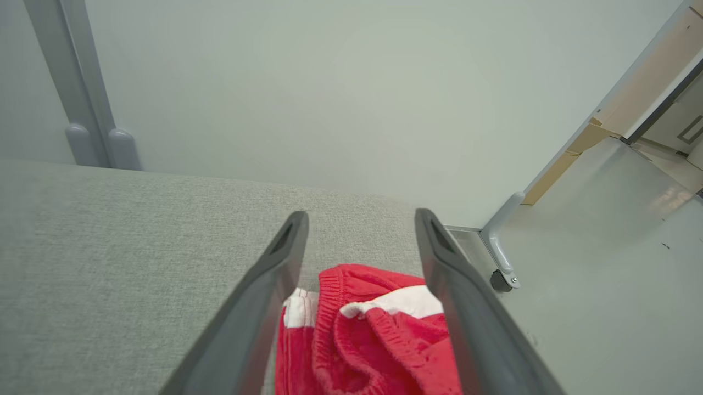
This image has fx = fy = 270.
1. the depth at pixel (471, 29) in inches? No need to be exact.
roughly 18 in
2. the depth at pixel (420, 315) in inches? No need to be exact.
roughly 8 in
3. the depth at pixel (541, 244) in inches? No need to be exact.
roughly 43 in
4. the depth at pixel (608, 257) in inches? No need to be exact.
roughly 44 in
5. the depth at pixel (192, 72) in inches? No need to be exact.
roughly 17 in
6. the depth at pixel (514, 177) in inches? No need to be exact.
roughly 29 in
7. Guess how far pixel (327, 139) is from the lens. Use inches. No need to be exact.
roughly 22 in
8. Could you tell me how far apart pixel (608, 257) and pixel (514, 177) really are in inches? No need to be exact.
roughly 33 in
